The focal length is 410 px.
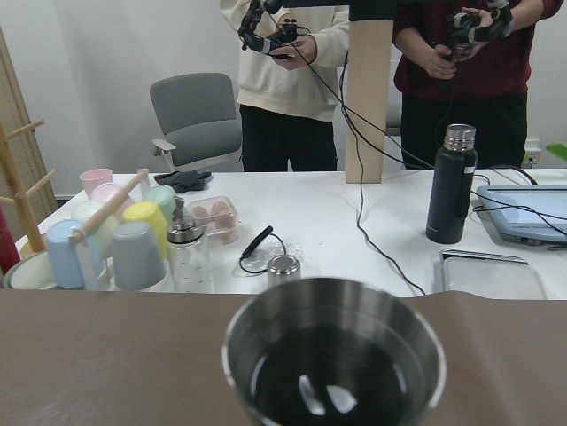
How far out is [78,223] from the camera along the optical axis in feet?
1.99

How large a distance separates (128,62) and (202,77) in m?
0.48

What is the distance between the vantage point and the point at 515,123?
4.512 feet

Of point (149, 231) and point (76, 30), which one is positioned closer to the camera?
point (149, 231)

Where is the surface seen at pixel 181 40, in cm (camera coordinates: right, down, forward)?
(-54.3, -92.3, 217.4)

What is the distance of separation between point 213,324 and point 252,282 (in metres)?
0.24

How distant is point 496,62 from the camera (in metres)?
1.29

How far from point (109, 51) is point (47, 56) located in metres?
0.34

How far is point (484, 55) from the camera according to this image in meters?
1.28

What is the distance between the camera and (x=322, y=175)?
115.6 centimetres

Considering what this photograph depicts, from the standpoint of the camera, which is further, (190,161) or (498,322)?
(190,161)

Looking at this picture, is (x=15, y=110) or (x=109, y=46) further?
(x=109, y=46)

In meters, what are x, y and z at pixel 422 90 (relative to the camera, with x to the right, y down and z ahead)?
(0.466, -0.420, 1.391)

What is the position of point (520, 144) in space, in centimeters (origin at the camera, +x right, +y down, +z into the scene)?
(81.3, -24.5, 141.5)

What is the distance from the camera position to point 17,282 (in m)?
0.67

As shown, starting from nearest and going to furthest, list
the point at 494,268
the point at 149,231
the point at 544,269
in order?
the point at 149,231 < the point at 494,268 < the point at 544,269

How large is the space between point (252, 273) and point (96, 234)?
273 mm

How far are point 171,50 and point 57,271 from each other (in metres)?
1.88

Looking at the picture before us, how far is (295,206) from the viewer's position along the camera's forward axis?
990mm

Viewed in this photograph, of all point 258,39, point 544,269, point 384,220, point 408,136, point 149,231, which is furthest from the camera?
point 408,136

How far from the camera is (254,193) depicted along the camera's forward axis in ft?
3.51

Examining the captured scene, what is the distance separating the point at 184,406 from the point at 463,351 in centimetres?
29.0

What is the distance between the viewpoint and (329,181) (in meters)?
1.12
